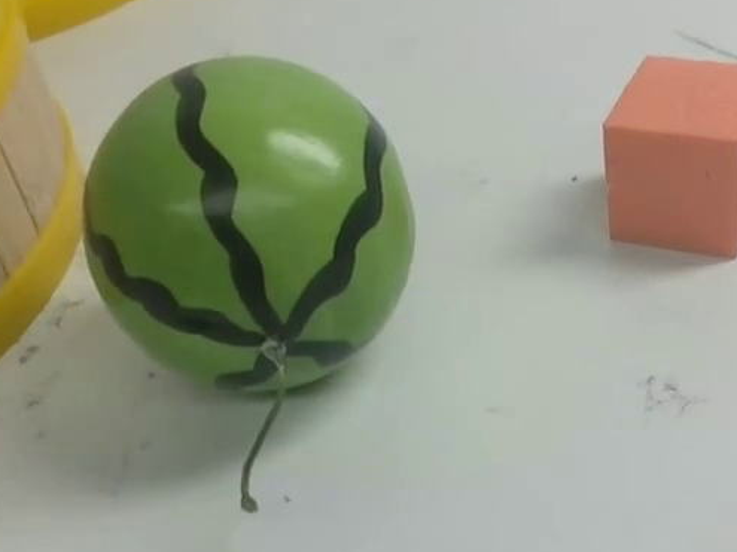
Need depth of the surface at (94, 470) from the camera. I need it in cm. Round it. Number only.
32
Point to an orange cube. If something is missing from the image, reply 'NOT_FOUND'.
(688, 155)
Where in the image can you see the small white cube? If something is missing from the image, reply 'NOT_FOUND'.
NOT_FOUND
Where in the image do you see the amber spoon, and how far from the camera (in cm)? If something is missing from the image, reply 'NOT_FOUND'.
NOT_FOUND
